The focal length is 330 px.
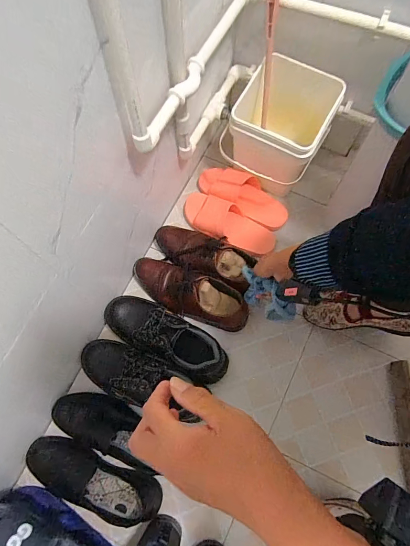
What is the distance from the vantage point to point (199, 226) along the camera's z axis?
2.736ft

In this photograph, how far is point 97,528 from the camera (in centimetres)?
58.3

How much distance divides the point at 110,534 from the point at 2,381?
38.3 cm

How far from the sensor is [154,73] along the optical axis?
1.831 ft

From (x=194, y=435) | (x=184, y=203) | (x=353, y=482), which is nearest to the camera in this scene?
(x=194, y=435)

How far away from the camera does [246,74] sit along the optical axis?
2.785 feet

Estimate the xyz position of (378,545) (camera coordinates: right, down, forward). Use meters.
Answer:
(0.117, 0.184, 0.200)

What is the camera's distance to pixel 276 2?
70.2 cm

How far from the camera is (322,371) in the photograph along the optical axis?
0.740m

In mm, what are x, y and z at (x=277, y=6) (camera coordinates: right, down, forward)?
(132, -481, 694)

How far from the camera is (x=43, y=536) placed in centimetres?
48.5

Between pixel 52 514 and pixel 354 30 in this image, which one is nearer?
pixel 52 514

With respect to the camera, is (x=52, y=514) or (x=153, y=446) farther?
(x=52, y=514)

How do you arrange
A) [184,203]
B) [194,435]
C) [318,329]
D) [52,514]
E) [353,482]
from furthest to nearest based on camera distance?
[184,203], [318,329], [353,482], [52,514], [194,435]

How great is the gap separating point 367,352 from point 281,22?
0.694 m

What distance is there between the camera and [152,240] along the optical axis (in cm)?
82.7

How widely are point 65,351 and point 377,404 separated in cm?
71.0

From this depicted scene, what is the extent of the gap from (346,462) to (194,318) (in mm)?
445

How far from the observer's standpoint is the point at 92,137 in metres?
0.568

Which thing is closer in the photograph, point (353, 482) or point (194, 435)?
point (194, 435)

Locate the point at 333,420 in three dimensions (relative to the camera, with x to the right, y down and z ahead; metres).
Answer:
(0.278, 0.326, 0.680)

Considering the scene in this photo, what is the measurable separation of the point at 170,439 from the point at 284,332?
582 mm

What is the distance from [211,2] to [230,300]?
0.603 meters
